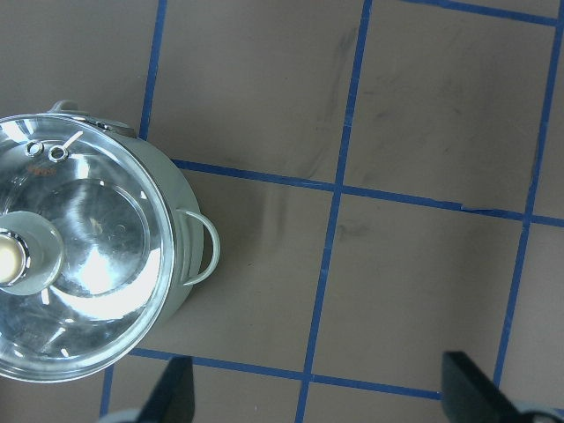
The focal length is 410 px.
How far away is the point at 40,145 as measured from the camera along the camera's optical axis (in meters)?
0.385

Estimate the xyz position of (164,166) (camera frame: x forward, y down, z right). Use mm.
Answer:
(413, -43, -125)

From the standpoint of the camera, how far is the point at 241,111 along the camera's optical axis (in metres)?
0.491

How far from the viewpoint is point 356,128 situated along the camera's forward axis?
1.617 feet

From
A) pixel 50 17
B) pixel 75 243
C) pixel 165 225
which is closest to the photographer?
pixel 165 225

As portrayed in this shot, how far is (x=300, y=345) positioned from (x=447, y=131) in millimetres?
319

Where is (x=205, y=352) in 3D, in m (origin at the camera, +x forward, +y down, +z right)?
(0.506, 0.179, -0.101)

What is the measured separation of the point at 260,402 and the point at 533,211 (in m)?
0.413

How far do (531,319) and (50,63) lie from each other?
66.7 cm

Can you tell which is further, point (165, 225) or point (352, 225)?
point (352, 225)

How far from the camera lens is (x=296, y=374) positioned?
20.01 inches

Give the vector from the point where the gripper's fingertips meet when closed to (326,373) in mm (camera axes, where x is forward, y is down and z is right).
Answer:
(349, 145, 38)

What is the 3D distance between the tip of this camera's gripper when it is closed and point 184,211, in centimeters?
25.5

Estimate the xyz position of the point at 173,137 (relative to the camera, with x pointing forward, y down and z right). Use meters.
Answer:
(0.492, -0.086, -0.138)

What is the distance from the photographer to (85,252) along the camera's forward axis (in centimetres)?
42.7

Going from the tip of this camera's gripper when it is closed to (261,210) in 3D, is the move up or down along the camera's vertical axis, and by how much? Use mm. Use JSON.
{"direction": "up", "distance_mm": 58}

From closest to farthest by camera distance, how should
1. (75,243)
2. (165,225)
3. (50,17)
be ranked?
(165,225)
(75,243)
(50,17)

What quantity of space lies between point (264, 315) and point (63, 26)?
425 mm

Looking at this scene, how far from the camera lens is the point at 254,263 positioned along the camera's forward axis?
0.501m

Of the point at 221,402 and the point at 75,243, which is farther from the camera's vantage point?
the point at 221,402

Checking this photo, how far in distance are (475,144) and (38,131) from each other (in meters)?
0.473

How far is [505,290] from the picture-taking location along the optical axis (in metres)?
0.504

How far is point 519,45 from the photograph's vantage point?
489mm

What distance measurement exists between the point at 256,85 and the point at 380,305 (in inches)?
12.12

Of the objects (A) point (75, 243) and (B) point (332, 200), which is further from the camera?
(B) point (332, 200)

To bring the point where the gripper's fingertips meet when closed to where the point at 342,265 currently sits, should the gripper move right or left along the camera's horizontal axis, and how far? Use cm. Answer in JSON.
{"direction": "right", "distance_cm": 5.7}

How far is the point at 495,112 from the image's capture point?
0.493 meters
